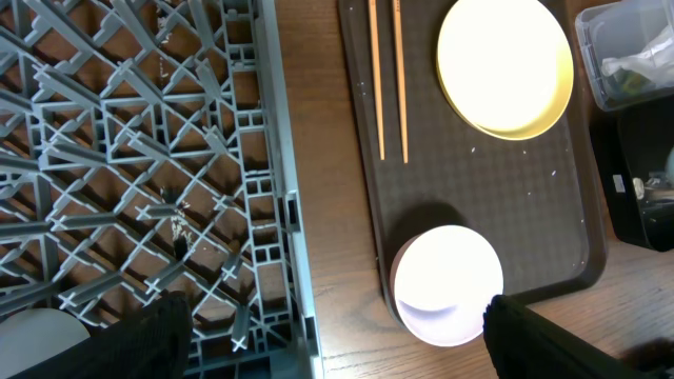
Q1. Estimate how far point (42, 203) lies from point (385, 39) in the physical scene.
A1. about 373 mm

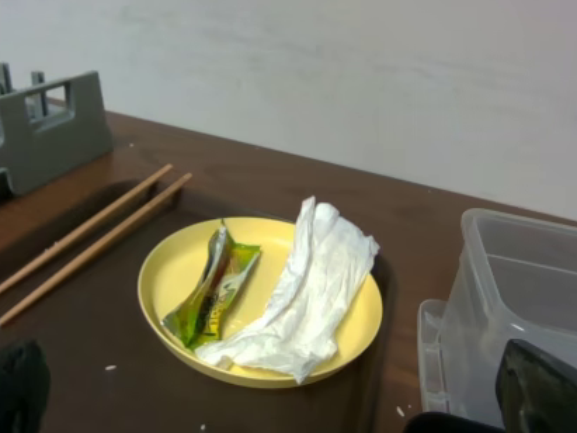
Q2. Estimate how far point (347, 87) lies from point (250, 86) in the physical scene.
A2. about 128 mm

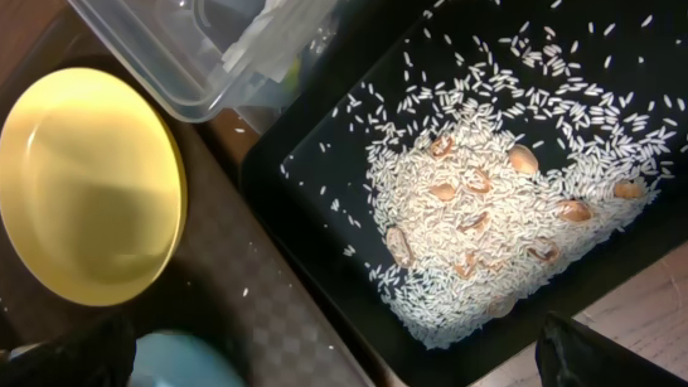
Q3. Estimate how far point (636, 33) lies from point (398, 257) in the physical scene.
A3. about 179 mm

